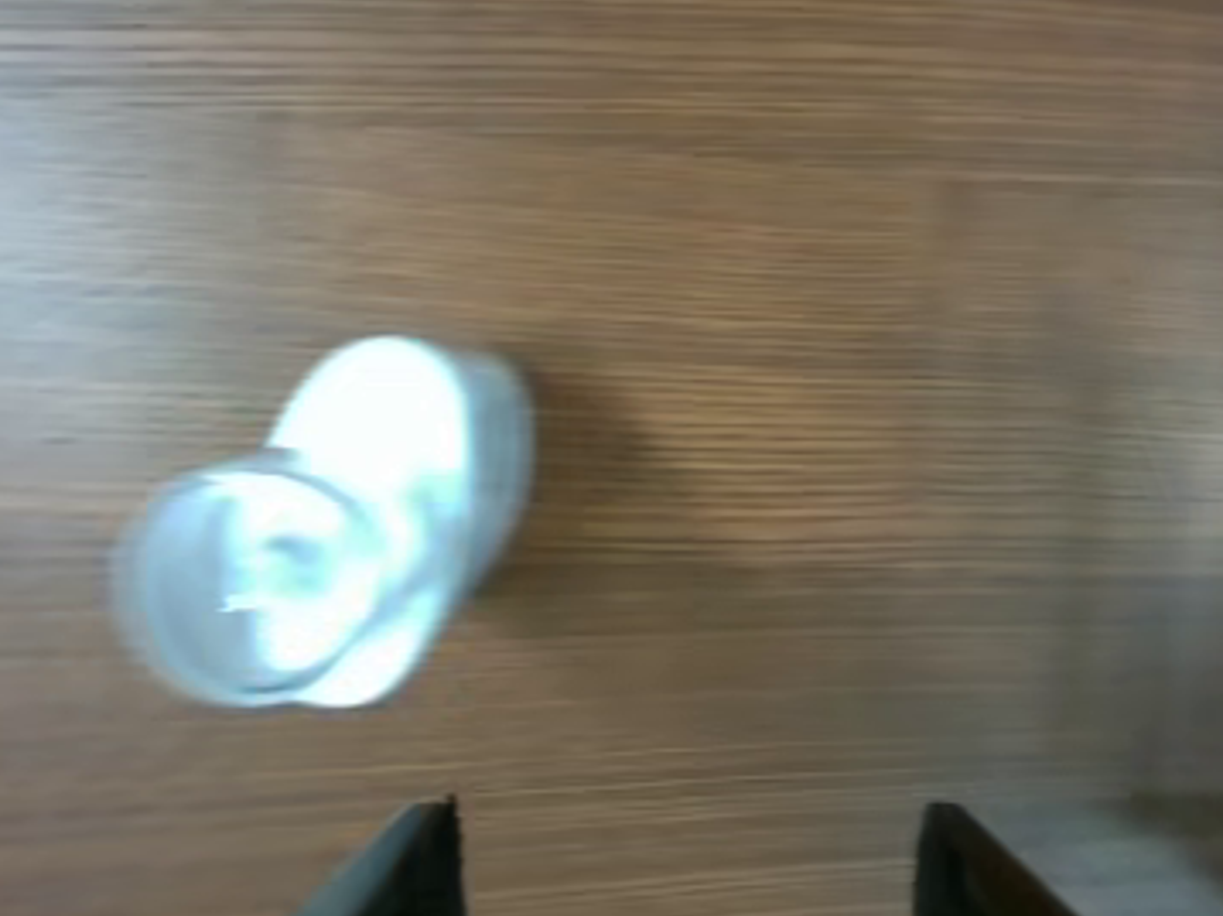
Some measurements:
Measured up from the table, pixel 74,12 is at 0.0 centimetres.
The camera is 27.5 centimetres above the table.
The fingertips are 18.5 centimetres off the table.
